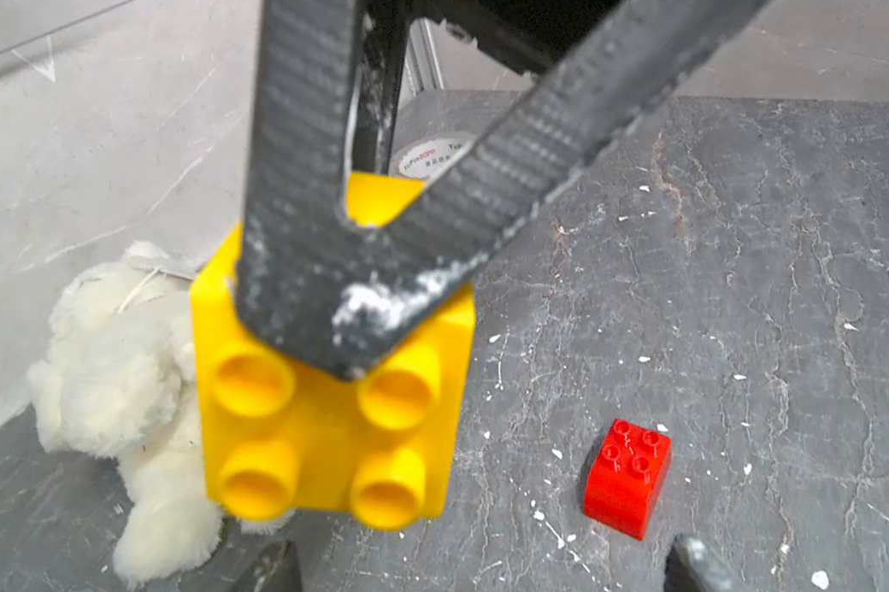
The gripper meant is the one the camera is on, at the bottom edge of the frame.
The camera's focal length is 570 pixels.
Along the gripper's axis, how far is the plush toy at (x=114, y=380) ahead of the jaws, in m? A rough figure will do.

0.16 m

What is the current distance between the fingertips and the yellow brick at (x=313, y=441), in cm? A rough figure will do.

4 cm

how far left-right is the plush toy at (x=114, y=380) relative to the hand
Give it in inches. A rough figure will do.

7 in left

